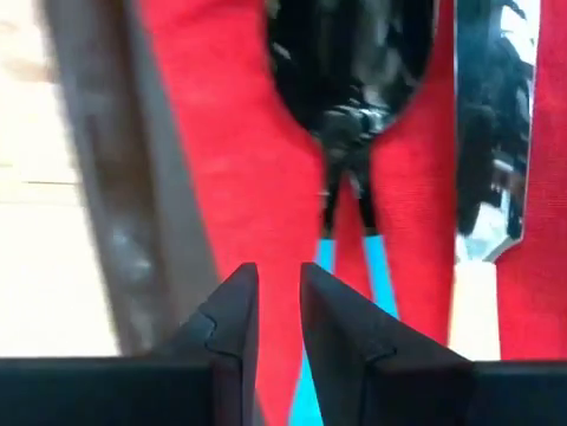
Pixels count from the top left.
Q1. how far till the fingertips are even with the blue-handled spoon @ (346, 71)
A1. approximately 0.6 inches

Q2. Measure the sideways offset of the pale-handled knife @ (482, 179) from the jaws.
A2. 2.0 inches right

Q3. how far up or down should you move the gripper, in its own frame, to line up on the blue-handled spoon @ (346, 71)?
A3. 2.2 inches up

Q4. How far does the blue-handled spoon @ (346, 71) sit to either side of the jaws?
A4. 0.6 inches right

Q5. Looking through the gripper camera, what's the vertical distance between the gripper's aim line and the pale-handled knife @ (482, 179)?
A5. 1.2 inches up

